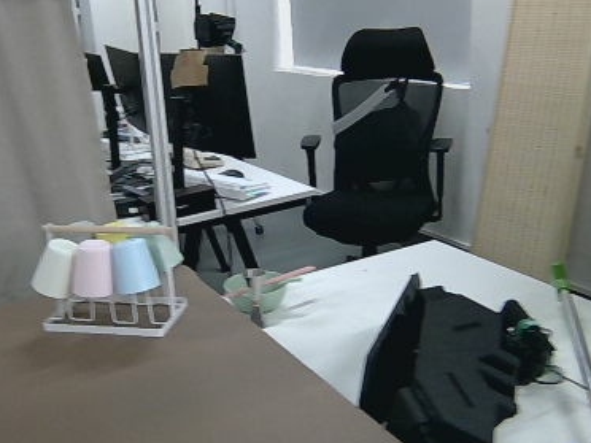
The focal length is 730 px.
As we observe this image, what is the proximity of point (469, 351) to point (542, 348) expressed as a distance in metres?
0.222

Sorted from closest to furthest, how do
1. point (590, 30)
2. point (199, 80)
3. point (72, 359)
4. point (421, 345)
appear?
point (421, 345)
point (72, 359)
point (199, 80)
point (590, 30)

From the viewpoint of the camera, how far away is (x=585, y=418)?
1.129 meters

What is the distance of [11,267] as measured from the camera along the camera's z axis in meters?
1.955

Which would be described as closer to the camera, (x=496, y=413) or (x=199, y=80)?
(x=496, y=413)

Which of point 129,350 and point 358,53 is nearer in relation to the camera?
point 129,350

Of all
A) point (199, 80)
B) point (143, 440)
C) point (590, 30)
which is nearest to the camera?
point (143, 440)

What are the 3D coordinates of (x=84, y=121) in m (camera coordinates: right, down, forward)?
(-0.575, -0.274, 1.972)

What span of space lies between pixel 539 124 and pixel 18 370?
2.221m

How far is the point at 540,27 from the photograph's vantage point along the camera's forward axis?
2.774 m

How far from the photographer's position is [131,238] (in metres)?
1.237

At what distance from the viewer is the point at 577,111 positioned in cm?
268.2

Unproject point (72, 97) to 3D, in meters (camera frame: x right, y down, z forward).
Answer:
(-0.601, -0.334, 1.943)

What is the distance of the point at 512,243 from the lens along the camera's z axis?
9.633 ft

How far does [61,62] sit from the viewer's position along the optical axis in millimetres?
1915

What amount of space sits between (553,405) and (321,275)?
2.204 feet

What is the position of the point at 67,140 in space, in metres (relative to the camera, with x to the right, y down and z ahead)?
(-0.621, -0.221, 1.964)

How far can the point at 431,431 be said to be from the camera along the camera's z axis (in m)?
0.939

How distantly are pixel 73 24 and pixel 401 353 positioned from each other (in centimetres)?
133.2

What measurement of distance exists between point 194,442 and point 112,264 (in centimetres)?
38.8

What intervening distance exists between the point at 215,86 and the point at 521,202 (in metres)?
1.313

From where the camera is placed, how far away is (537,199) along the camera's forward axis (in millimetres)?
2836

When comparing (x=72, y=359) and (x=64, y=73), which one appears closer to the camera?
(x=72, y=359)
